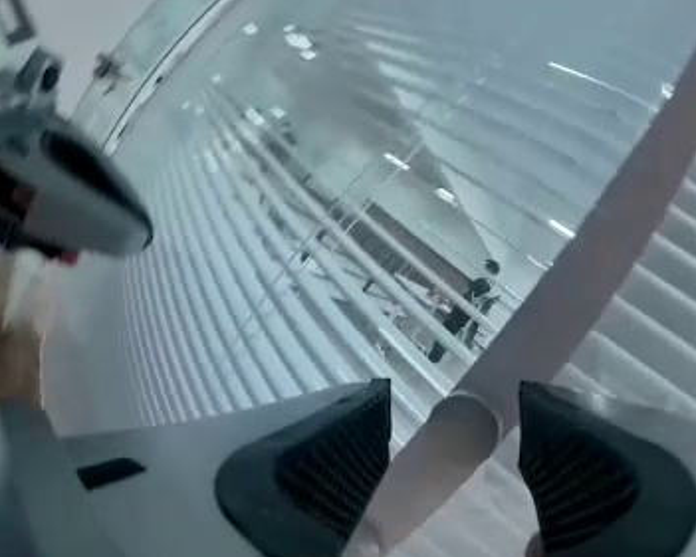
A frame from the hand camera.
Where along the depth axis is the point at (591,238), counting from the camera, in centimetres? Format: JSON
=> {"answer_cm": 9.7}
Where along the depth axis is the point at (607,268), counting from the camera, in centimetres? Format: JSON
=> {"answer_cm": 9.2}
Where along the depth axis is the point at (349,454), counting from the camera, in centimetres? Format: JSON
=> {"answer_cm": 8.7}
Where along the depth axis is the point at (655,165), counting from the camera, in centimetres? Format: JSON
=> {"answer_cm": 8.3}
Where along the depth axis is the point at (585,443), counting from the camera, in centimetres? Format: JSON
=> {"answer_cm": 5.5}
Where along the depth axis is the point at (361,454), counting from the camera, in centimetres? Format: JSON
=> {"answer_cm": 9.2}
